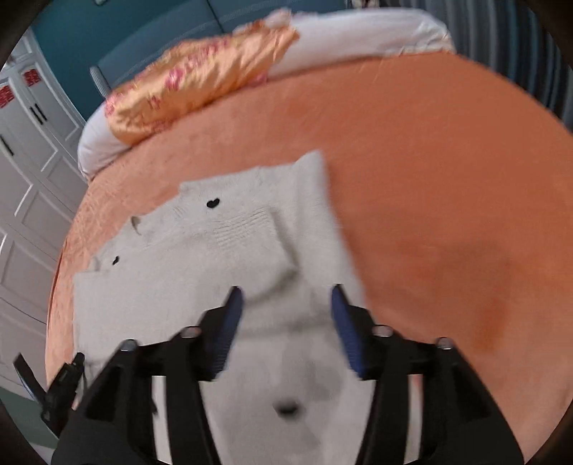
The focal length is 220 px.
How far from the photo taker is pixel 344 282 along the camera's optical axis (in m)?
0.170

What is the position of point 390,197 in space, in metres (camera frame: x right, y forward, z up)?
(0.112, 0.217, 0.035)

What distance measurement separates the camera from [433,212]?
19.0 centimetres

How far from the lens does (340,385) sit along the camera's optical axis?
0.415 ft

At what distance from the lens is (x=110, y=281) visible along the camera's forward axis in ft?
0.882

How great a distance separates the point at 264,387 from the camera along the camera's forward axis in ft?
0.460

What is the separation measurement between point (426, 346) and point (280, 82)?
66.1 centimetres

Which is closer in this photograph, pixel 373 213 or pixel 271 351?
pixel 271 351

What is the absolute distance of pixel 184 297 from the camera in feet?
0.693

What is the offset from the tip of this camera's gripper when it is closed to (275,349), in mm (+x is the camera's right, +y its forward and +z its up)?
(-10, 28, -59)

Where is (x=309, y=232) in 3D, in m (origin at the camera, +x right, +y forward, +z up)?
(0.022, 0.208, -0.002)

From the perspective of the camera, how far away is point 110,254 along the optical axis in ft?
1.007

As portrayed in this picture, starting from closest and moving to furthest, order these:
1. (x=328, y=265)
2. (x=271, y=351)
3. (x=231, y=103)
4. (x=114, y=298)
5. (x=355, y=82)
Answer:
(x=271, y=351) < (x=328, y=265) < (x=114, y=298) < (x=355, y=82) < (x=231, y=103)

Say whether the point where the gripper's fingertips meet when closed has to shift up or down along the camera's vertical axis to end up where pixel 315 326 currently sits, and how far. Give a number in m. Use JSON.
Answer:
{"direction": "down", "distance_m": 0.039}

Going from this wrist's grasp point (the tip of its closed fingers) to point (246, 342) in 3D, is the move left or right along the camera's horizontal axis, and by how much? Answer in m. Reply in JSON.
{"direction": "left", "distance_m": 0.034}

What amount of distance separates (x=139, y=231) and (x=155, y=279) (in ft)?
0.399

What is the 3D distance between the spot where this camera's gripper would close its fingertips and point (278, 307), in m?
0.056

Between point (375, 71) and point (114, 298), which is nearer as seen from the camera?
point (114, 298)

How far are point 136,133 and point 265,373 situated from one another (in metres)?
0.857

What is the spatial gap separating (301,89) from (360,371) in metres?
0.545

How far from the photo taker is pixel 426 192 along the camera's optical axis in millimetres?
206

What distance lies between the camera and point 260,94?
1.651ft

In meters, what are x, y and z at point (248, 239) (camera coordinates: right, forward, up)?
(-0.039, 0.226, -0.010)

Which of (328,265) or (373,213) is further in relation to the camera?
(373,213)

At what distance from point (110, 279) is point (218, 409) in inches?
11.03

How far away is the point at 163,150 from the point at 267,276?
51.2 cm

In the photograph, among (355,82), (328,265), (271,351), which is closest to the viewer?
(271,351)
